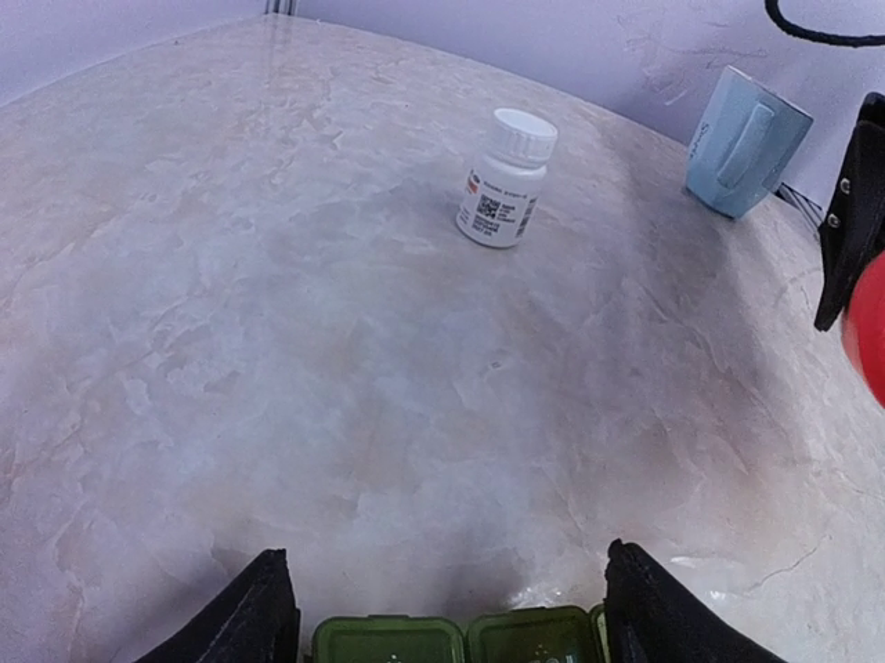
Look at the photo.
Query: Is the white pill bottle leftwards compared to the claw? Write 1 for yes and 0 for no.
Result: 0
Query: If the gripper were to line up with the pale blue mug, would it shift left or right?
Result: Right.
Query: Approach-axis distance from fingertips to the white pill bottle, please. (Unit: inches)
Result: ~5.7 in.
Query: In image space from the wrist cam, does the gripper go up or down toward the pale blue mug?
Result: Up.
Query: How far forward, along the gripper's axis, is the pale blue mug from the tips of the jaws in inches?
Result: ~10.0 in.
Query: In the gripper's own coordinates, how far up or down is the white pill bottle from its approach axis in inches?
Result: Up 2.3 in.
